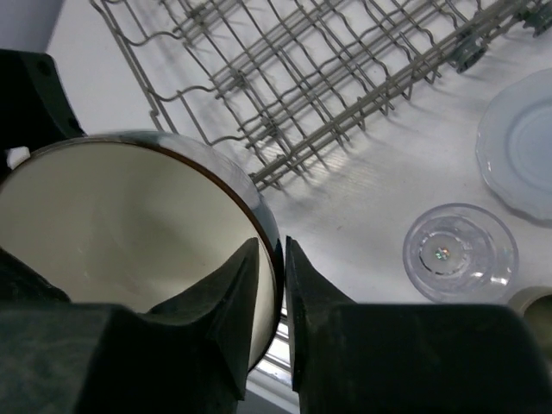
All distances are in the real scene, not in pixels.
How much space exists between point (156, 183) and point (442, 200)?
0.305m

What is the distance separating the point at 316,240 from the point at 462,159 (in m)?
0.179

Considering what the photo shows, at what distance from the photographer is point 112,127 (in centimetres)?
50.4

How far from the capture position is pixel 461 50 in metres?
0.285

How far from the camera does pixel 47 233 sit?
0.150m

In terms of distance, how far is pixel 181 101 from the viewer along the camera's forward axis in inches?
18.55

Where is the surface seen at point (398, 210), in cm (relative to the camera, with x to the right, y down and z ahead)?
(12.6, 0.6, 37.1)

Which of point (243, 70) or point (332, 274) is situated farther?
point (243, 70)

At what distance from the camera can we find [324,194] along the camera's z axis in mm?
397

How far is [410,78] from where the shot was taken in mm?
378

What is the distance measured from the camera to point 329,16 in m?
0.417

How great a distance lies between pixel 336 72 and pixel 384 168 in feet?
0.425

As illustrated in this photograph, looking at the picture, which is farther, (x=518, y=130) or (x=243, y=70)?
(x=243, y=70)

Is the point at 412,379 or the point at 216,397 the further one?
the point at 216,397

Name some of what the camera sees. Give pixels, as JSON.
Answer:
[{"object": "clear glass", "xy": [460, 250]}]

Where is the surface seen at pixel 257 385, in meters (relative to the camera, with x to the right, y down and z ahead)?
(-0.030, 0.210, 0.393)

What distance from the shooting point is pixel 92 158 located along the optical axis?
139mm

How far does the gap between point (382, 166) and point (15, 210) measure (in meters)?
0.333
